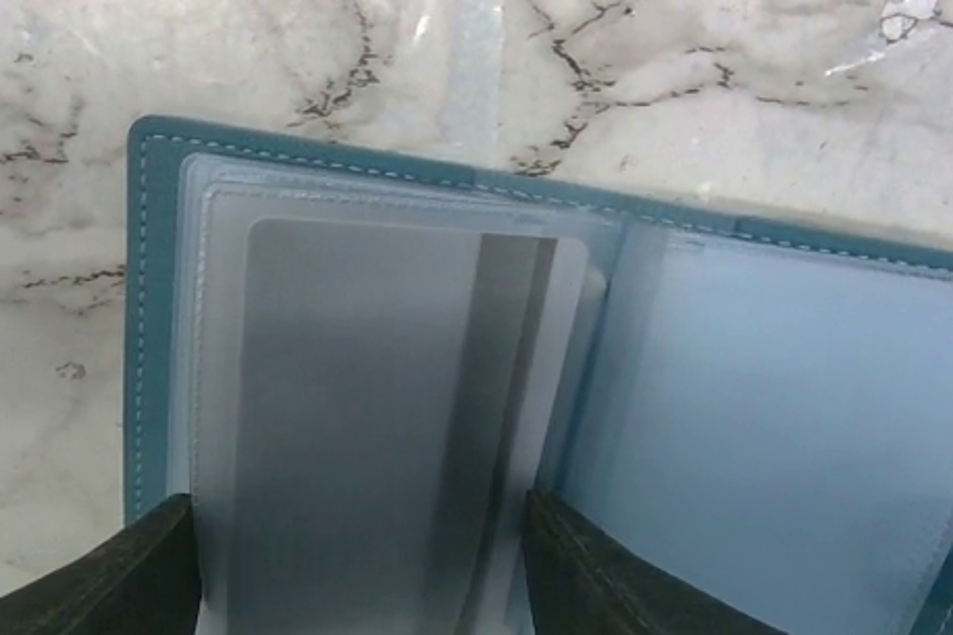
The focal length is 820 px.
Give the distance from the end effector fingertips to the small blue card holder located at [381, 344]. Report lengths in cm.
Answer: Around 3.4 cm, I'd say.
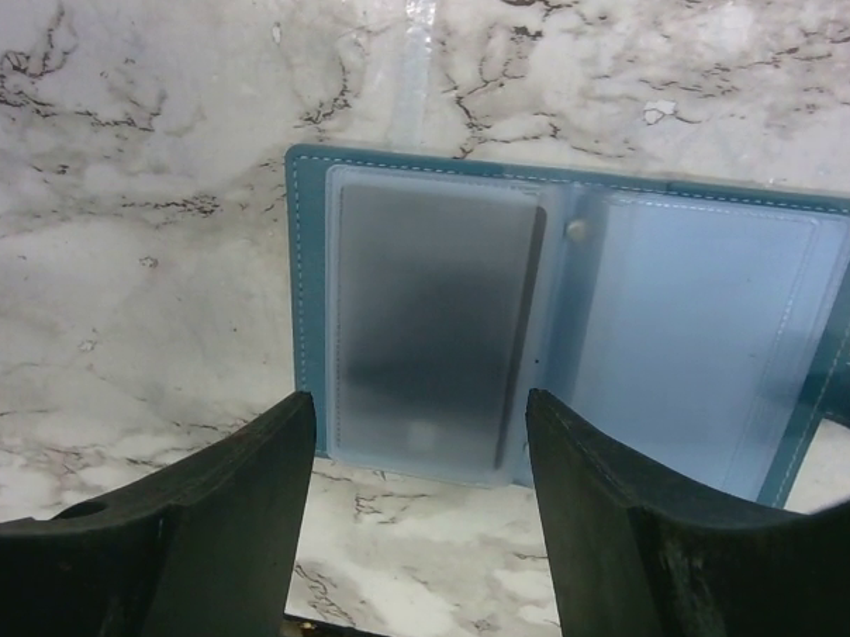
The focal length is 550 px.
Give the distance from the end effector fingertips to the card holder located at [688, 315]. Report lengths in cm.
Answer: Around 7.6 cm, I'd say.
